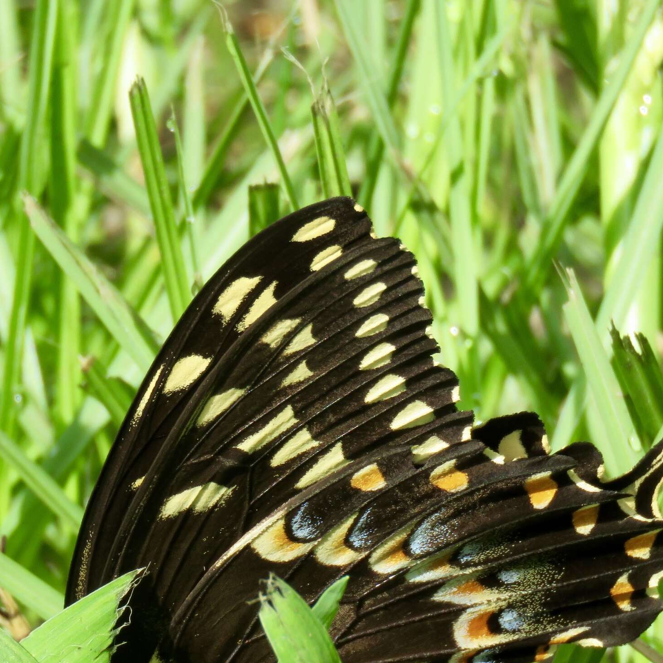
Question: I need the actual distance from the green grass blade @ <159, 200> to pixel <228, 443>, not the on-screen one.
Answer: about 27 millimeters

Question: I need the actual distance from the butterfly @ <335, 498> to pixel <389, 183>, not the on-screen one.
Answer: about 46 millimeters

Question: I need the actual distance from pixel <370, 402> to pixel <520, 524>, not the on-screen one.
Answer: about 18 millimeters

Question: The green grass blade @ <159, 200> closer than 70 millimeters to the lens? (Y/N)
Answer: N

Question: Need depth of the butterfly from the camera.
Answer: about 127 millimeters

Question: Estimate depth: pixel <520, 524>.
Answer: about 124 millimeters

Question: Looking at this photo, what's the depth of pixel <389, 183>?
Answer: about 158 millimeters

